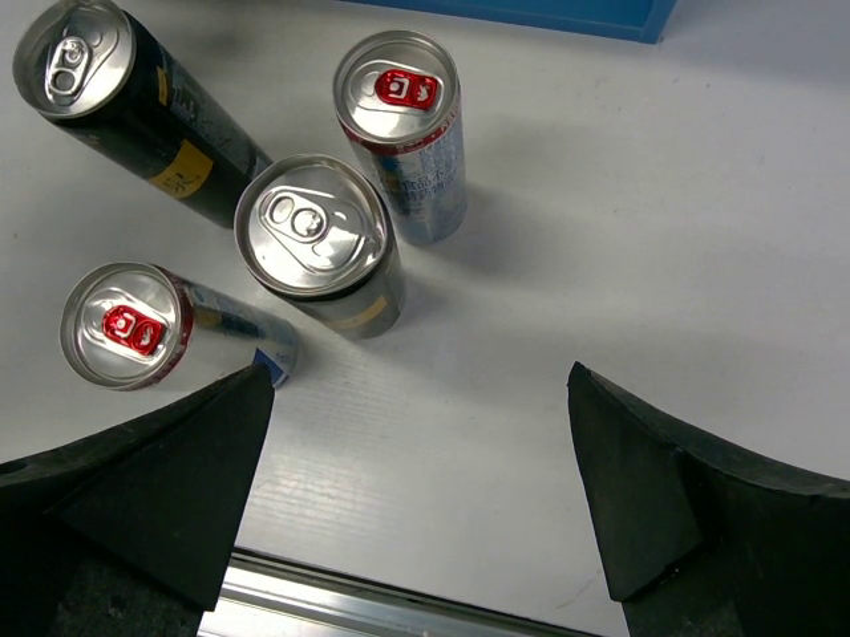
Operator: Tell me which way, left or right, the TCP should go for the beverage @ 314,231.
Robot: Left.
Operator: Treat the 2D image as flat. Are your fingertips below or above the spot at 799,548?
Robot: Above.
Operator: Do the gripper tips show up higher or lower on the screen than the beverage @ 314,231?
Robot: Lower.
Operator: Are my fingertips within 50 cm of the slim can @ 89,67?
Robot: Yes.
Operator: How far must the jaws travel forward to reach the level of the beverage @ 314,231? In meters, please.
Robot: 0.061 m.
